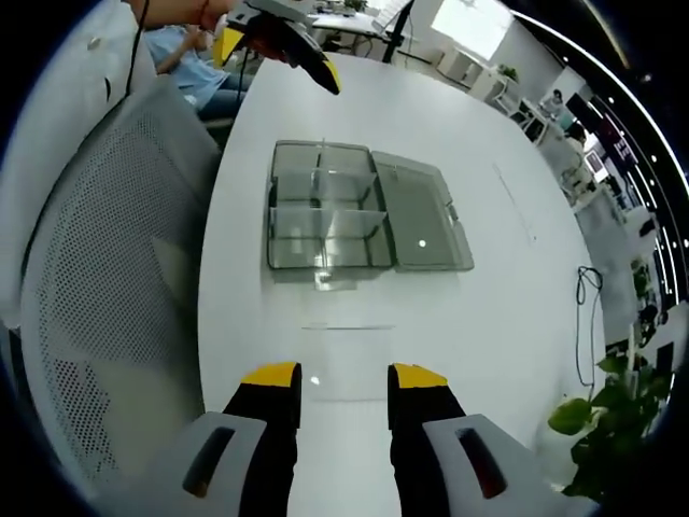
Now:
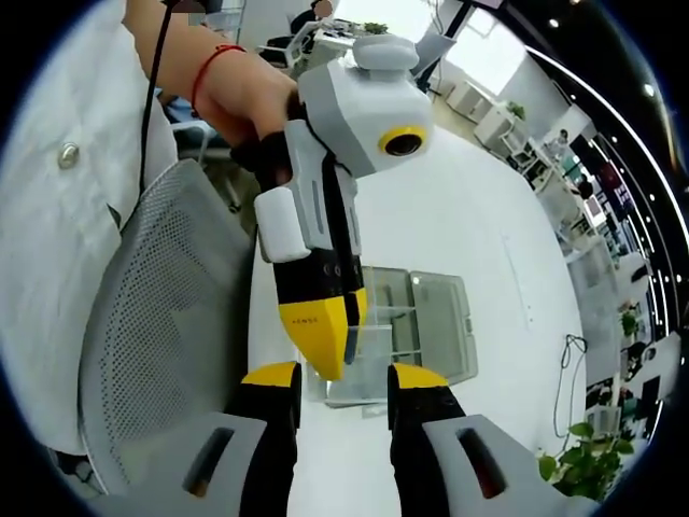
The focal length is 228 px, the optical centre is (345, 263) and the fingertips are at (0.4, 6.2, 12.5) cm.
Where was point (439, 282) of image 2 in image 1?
[412, 170]
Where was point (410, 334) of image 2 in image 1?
[377, 206]
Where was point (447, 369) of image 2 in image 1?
[432, 260]
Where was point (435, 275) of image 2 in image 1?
[405, 160]
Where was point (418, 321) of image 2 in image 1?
[384, 196]
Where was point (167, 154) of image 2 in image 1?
[149, 72]
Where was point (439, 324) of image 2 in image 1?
[417, 214]
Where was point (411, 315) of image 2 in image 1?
[376, 188]
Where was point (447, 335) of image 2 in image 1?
[428, 226]
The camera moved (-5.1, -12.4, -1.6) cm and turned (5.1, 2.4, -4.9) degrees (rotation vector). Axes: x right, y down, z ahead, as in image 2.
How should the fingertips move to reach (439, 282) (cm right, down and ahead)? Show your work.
Same point in image 1: (412, 170)
Lens distortion: too large to triangulate
Depth by eye ≈ 32.2 cm
Right of the camera ≈ 14.2 cm
Down from the camera ≈ 2.9 cm
Offset = (right, down, depth) − fingertips = (14.2, 2.9, 32.2) − (0.4, 6.2, 12.5) = (13.8, -3.3, 19.7) cm
Would closing now pinch that exact spot? no
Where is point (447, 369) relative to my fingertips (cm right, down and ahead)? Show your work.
Same point in image 1: (432, 260)
Lens distortion: too large to triangulate
Depth by eye ≈ 26.6 cm
Right of the camera ≈ 14.0 cm
Down from the camera ≈ 14.6 cm
Offset = (right, down, depth) − fingertips = (14.0, 14.6, 26.6) − (0.4, 6.2, 12.5) = (13.6, 8.4, 14.1) cm
Would closing now pinch that exact spot? no
